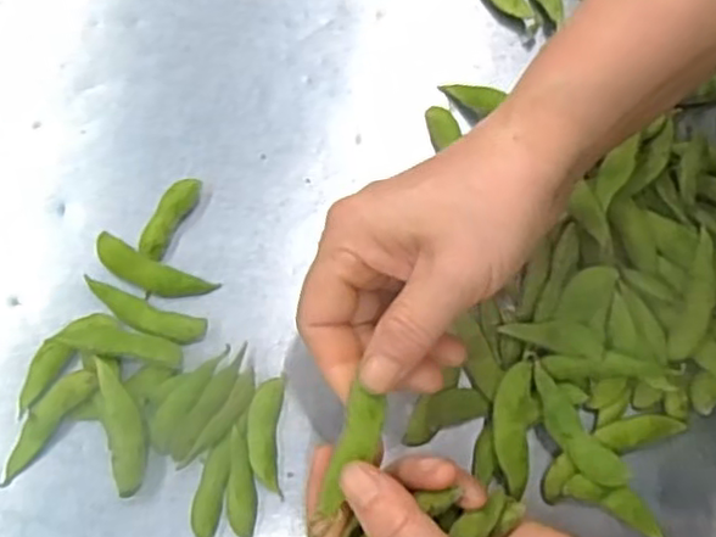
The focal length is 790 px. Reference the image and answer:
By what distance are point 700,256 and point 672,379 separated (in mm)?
59

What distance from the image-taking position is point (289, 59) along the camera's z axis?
42.4 cm

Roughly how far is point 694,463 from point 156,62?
0.332 meters

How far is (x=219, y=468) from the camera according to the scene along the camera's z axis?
13.86 inches

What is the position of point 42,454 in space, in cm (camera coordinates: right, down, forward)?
(-14.4, 8.5, 35.4)

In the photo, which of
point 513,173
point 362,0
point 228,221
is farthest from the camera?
point 362,0

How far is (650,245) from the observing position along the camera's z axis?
15.04 inches

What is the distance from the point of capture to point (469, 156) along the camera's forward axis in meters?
0.281

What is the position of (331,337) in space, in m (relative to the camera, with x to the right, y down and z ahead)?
(-0.010, 0.026, 0.300)

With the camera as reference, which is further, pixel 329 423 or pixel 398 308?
pixel 329 423

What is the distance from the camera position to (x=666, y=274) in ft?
1.269

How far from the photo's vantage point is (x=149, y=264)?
0.373 meters

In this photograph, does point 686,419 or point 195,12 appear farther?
point 195,12

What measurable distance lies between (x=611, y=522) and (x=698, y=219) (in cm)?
14.7

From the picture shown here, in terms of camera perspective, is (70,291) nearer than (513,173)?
No

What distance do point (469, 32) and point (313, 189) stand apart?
0.125 meters

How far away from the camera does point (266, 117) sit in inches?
16.25

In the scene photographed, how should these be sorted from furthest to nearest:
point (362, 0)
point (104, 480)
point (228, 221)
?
point (362, 0)
point (228, 221)
point (104, 480)

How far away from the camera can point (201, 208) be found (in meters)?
0.394

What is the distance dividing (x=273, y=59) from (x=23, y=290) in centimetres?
17.6

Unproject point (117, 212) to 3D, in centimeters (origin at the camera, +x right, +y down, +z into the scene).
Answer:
(-12.0, -2.8, 38.8)

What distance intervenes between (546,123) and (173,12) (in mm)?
238

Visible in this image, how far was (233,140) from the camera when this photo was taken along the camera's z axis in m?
0.408
